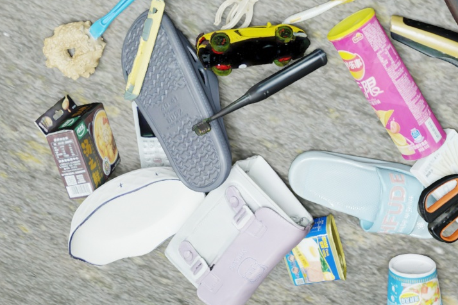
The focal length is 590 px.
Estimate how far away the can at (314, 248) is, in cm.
91.4
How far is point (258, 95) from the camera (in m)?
0.78
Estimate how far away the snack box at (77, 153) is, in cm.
85.9
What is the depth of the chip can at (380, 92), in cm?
80.4
